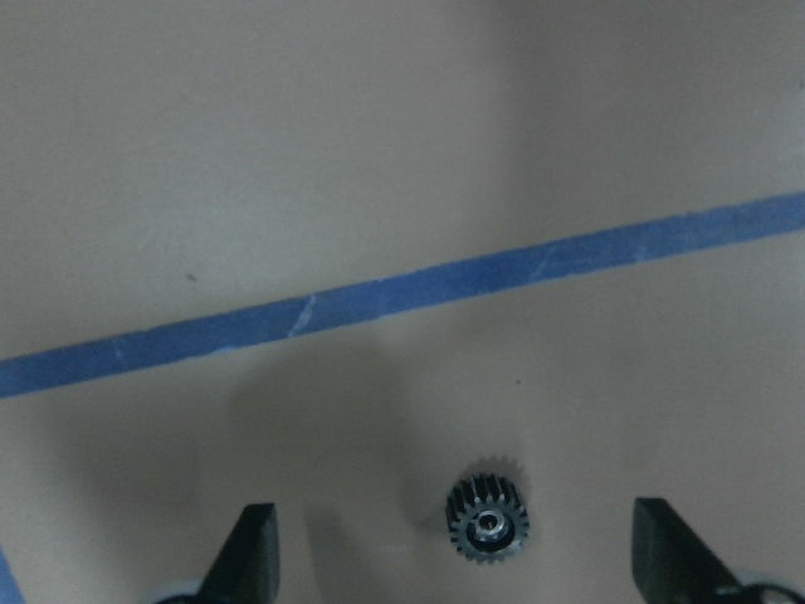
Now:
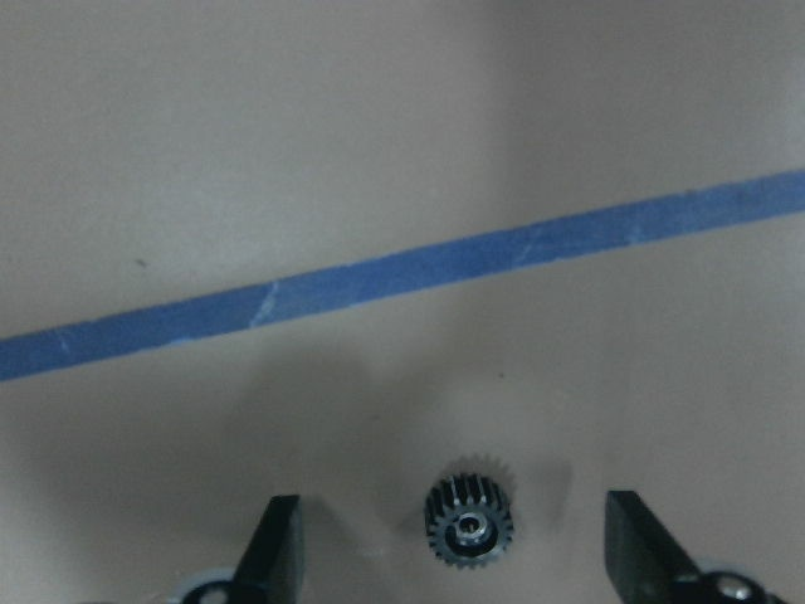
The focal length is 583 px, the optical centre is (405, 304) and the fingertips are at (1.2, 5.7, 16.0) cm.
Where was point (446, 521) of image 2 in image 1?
[467, 518]
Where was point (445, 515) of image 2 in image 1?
[467, 512]
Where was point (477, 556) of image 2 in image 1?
[495, 552]
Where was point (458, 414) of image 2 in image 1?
[478, 418]
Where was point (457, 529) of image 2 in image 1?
[476, 526]
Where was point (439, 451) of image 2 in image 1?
[460, 452]
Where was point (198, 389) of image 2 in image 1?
[238, 394]
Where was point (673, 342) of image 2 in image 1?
[677, 352]
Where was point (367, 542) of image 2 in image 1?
[391, 539]
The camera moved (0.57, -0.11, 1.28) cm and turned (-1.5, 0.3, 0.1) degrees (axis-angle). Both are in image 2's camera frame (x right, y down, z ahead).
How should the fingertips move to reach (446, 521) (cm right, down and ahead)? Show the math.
Same point in image 1: (467, 518)
Lens distortion: small, but there's too little parallax to triangulate reliably
Depth by eye: about 14.5 cm
Right of the camera = (x - centre x) * depth / focal length = (446 - 405) * 14.5 / 583 = 1.0 cm
Down from the camera = (y - centre y) * depth / focal length = (521 - 304) * 14.5 / 583 = 5.4 cm
Offset = (right, down, depth) - fingertips = (1.0, 5.4, 14.5) - (1.2, 5.7, 16.0) = (-0.2, -0.3, -1.5) cm
If I closed now, would that point be between the fingertips? yes
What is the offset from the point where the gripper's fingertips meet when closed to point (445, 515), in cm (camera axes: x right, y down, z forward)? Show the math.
Same point in image 1: (467, 512)
Lens distortion: small
Without the rotation = (467, 512) rotated by (1.5, -0.3, -0.1) degrees = (464, 495)
Shift in y = 495 - 515 = -20 px
Pixels from centre = 495 - 304 = 191 px
Depth = (focal length * move down - pixels from centre * move ahead) / shift = (583 * (-0.11) - 191 * 1.28) / (-20) = (-64.13 - 244.48) / (-20) = -308.61 / (-20) = 15.4 cm
Right of the camera = (x - centre x) * depth / focal length = (445 - 405) * 15.4 / 583 = 1.1 cm
Down from the camera = (y - centre y) * depth / focal length = (515 - 304) * 15.4 / 583 = 5.6 cm
Offset = (right, down, depth) - fingertips = (1.1, 5.6, 15.4) - (1.2, 5.7, 16.0) = (-0.1, -0.1, -0.6) cm
If I closed now, would that point be between the fingertips? yes
